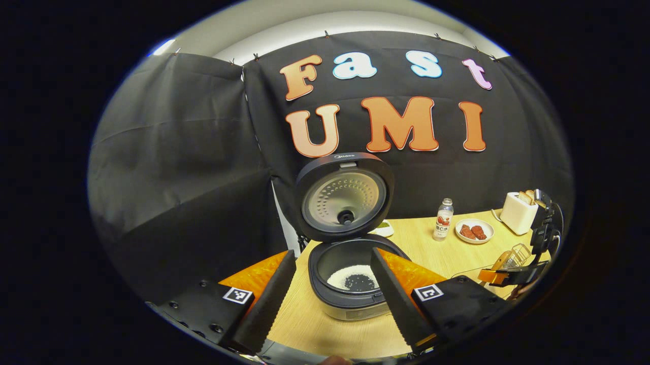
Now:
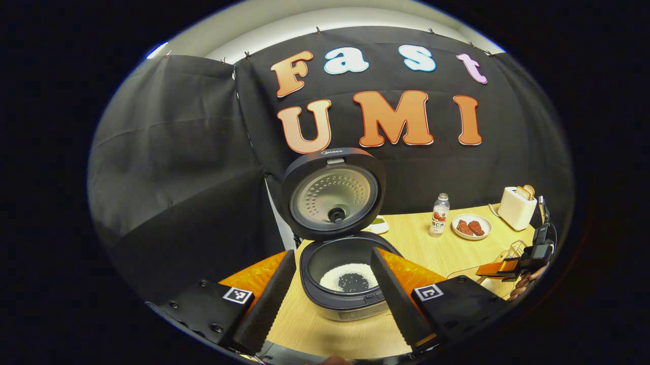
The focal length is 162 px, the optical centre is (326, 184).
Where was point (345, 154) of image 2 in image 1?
[357, 158]
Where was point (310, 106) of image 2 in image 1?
[318, 110]
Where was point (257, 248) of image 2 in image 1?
[261, 248]
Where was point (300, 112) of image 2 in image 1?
[309, 116]
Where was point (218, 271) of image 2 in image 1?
[221, 271]
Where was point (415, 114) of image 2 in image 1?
[421, 121]
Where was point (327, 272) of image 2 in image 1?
[335, 273]
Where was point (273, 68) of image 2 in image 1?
[282, 71]
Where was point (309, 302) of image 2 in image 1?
[316, 302]
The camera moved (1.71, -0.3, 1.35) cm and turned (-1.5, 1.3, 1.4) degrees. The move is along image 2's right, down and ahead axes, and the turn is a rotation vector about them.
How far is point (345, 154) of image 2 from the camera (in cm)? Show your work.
In image 1: (357, 158)
Lens distortion: small
With the camera's turn undone = (357, 158) rotated by (1.5, -1.3, -1.4) degrees = (353, 153)
Parallax in x = 353 - 345 = 8 px, too small to triangulate
Depth by eye ≈ 29.1 cm
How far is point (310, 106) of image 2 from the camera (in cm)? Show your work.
In image 1: (318, 110)
Lens distortion: too large to triangulate
Depth by eye ≈ 77.2 cm
